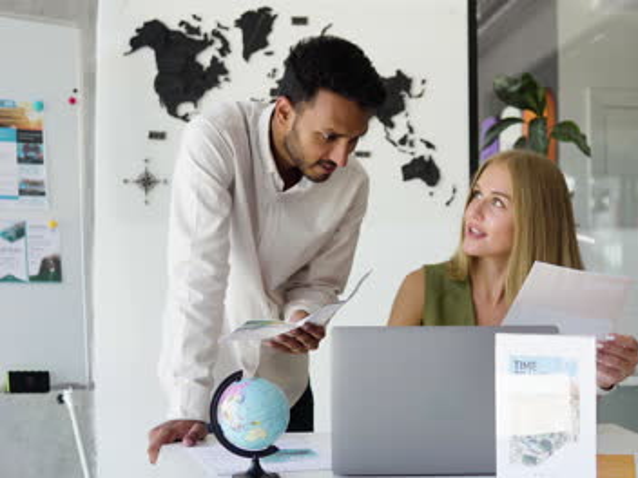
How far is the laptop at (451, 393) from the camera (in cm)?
155.0
